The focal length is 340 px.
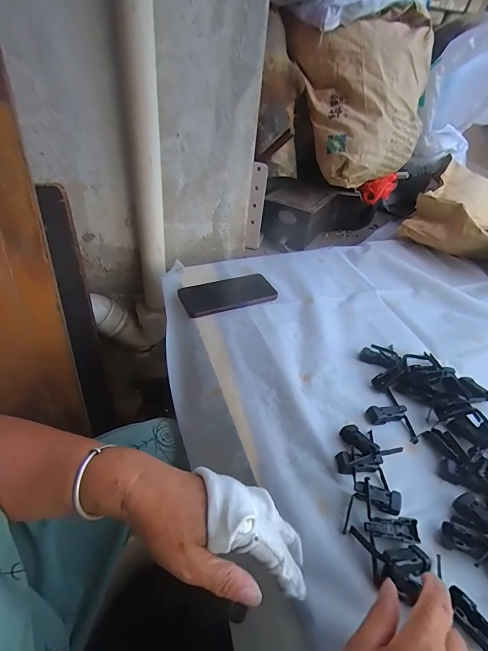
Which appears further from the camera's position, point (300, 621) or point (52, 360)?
point (52, 360)

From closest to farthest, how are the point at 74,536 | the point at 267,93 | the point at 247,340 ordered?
the point at 74,536, the point at 247,340, the point at 267,93

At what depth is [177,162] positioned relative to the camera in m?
0.63

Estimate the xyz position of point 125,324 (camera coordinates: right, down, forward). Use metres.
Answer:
(-0.265, -0.003, 0.765)

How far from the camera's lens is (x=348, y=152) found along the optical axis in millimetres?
705

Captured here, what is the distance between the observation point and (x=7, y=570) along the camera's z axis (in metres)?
0.26

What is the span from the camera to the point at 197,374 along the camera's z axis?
48.8 centimetres

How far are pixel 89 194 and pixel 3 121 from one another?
165mm

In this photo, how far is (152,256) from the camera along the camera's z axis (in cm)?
72.3

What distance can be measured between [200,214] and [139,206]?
12.4 centimetres

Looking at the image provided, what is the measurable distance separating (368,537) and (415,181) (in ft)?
3.40

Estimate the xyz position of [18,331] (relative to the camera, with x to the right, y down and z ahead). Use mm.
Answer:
(-432, 12, 656)

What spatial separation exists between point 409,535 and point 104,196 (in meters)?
0.70

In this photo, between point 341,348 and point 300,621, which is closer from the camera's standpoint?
point 300,621

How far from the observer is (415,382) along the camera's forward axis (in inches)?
18.38

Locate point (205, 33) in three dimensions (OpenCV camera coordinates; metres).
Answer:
(-0.057, -0.435, 0.512)

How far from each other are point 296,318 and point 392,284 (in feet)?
0.77

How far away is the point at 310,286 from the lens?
2.119 feet

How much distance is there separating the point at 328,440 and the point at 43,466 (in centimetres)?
29.1

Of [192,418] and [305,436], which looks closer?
[305,436]

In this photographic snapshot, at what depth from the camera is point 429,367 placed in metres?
0.49

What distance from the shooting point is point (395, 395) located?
1.537 ft

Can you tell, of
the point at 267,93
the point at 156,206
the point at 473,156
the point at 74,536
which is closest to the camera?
the point at 74,536
